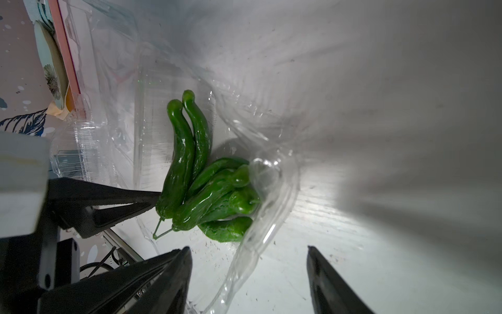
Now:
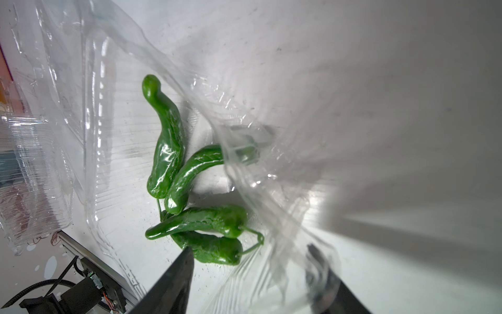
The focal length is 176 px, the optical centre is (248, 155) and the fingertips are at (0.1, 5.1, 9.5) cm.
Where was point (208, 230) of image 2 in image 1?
[228, 218]
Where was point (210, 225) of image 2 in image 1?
[226, 209]
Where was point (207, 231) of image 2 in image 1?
[227, 219]
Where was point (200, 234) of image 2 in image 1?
[221, 220]
